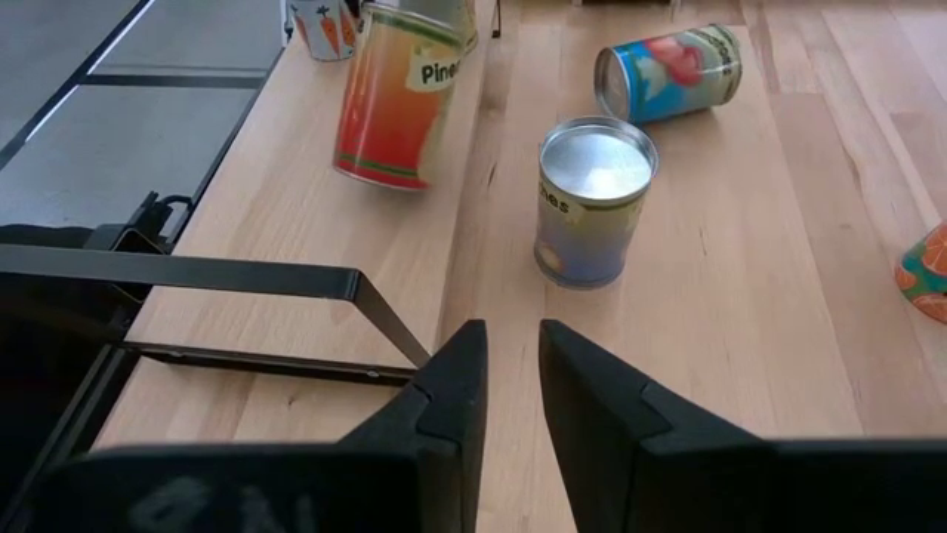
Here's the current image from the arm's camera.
Query: Which side of the photo, bottom or top, should a crop start from so that the orange can seen at x=409, y=49 disappears before the blue-labelled can seen at x=597, y=150?
Result: top
Query: Would it be wrong to deny that the orange can seen at x=409, y=49 is to the right of the blue-labelled can seen at x=597, y=150, from the camera's perspective?
Result: no
Query: On the horizontal interval spanning the centers of the blue-labelled can seen at x=597, y=150 and the orange can seen at x=409, y=49, which end, left or right, is the orange can seen at x=409, y=49 at?
Result: left
